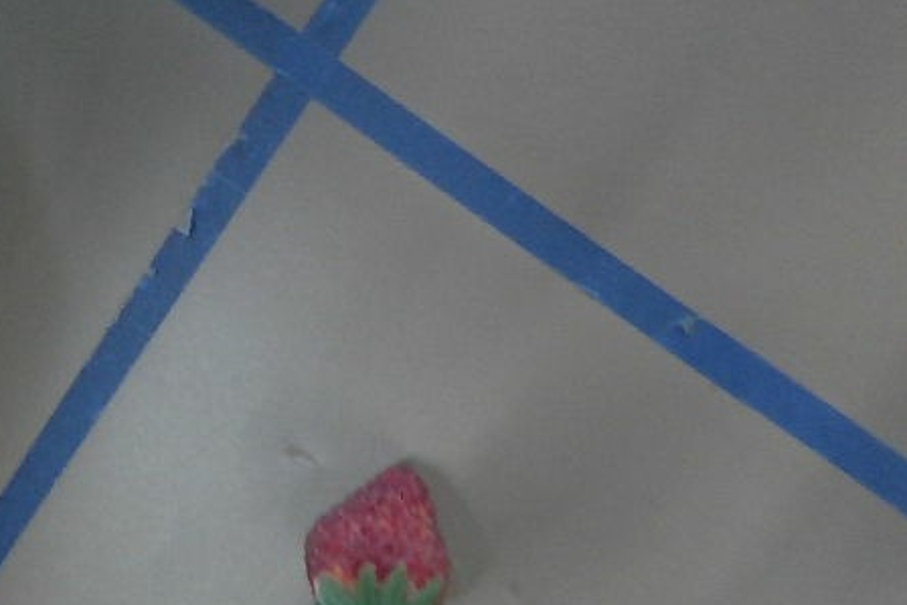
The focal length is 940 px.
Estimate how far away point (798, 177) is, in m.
0.20
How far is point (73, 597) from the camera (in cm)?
22.9
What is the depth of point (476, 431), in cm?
21.1
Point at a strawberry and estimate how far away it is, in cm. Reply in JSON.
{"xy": [375, 551], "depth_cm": 19.1}
